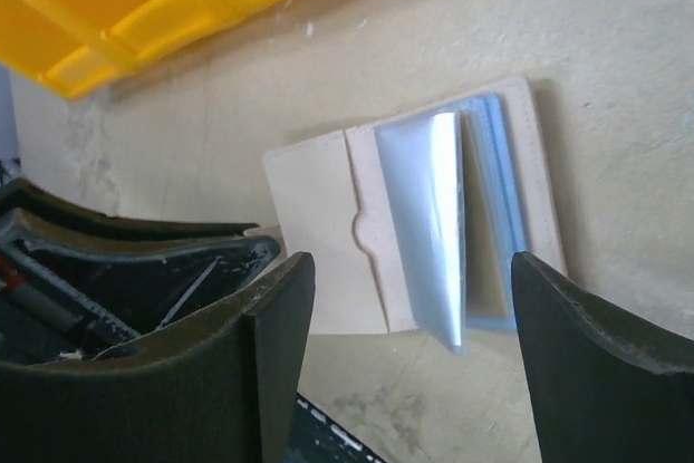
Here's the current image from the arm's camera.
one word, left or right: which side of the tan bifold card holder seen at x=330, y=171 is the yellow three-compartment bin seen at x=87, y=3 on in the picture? left
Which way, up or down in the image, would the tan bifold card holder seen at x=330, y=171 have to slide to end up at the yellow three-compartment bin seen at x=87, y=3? up
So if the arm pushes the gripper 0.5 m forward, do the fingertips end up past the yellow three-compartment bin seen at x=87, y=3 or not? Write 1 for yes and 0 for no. 1
